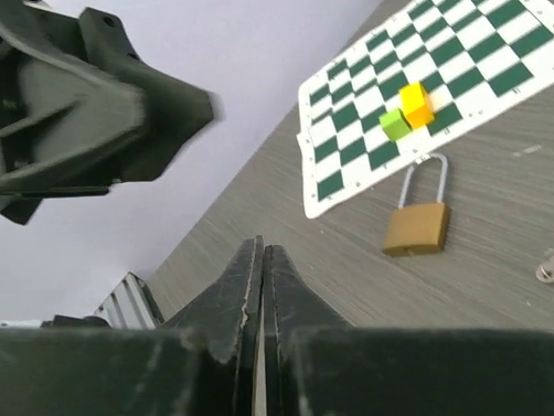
Could you work out how far sideways the hand needs to shift to line up with the brass padlock at (416, 228)? Give it in centimetres. Leave out the unit. Use signs: + is right.
Answer:
13.1
Along the approach axis only, how far from the fingertips to the brass padlock at (416, 228)? Give it in centimetres. Leave out the unit.
Answer:
16.7
